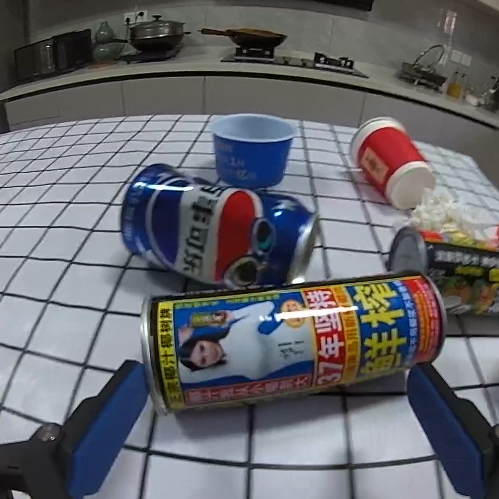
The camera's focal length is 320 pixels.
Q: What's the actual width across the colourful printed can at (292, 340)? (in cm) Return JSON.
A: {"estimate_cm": 4.6}
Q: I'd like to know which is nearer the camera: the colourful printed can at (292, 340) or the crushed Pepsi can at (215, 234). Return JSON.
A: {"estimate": "colourful printed can"}
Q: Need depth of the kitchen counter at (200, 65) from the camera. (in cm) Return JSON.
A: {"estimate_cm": 128.6}
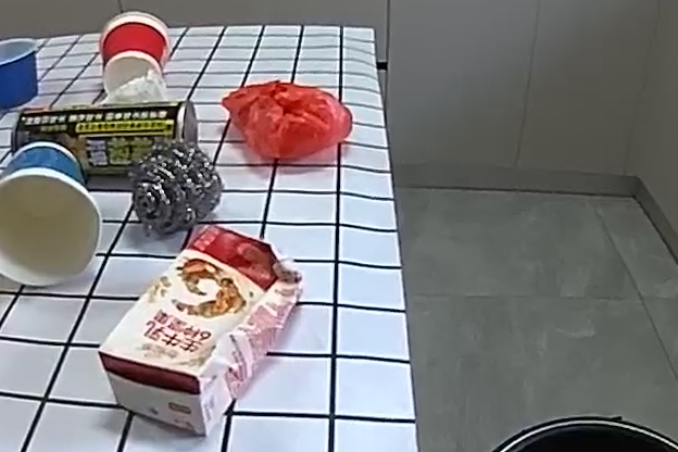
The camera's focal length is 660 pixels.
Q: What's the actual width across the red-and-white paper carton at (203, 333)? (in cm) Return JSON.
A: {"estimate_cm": 6.5}
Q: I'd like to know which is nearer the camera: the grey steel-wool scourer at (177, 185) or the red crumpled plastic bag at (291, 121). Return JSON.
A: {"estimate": "grey steel-wool scourer"}
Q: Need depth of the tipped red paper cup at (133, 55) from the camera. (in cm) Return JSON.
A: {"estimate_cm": 54.5}
